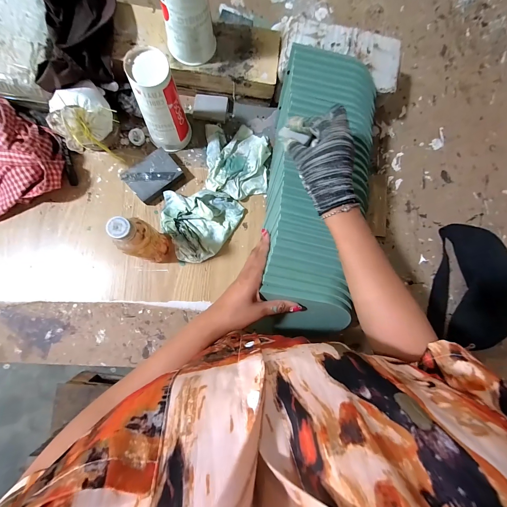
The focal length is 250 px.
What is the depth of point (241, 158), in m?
0.482
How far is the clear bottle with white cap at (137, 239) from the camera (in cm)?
39.2
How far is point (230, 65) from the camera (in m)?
0.447
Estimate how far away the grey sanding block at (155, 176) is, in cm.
47.4
